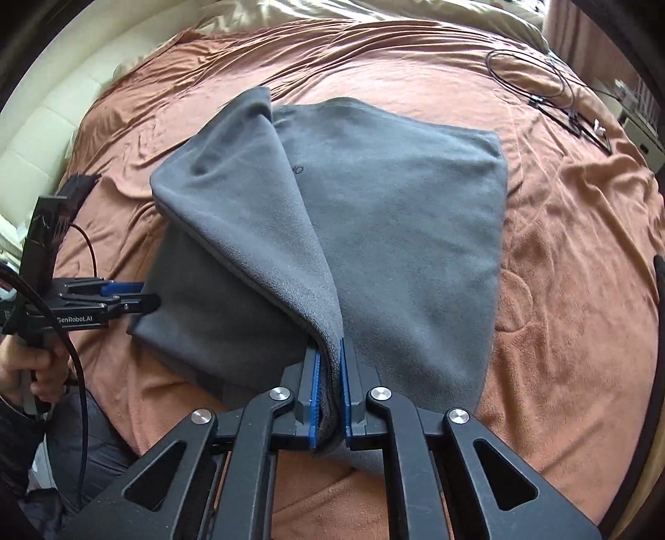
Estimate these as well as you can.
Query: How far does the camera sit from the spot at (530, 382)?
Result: 0.140 m.
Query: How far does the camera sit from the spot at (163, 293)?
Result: 0.207 m.
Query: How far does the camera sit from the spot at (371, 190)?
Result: 0.200 m.
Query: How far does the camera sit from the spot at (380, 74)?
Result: 0.327 m.
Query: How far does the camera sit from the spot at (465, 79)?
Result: 0.301 m.
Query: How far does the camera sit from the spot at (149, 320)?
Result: 0.201 m.
